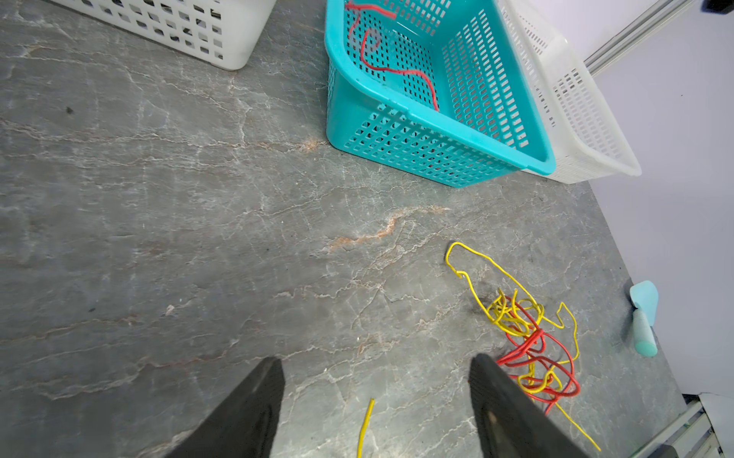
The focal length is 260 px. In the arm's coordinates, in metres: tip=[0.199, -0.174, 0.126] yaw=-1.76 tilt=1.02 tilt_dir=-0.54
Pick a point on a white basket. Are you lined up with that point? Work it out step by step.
White basket: pixel (212, 29)
Where the gripper would land if lowered straight down: (288, 369)
Error right in the image ≈ -0.100 m
Error up in the image ≈ 0.219 m
Image right, in the arm's axes = (cos(yaw), sin(yaw)) = (cos(-1.76), sin(-1.76)) = (-0.188, -0.982)
Image up, in the arm's axes = (-sin(yaw), cos(yaw)) = (0.982, -0.188)
Move = error right × image right + error up × image up = -0.100 × (-0.188, -0.982) + 0.219 × (0.982, -0.188) = (0.234, 0.057) m
New position = tip + move = (0.199, -0.174) + (0.234, 0.057) = (0.433, -0.117) m
Length of the move = √(0.234² + 0.057²) = 0.241 m
Lined up (within 0.02 m)? 0.241 ≥ 0.02, so no
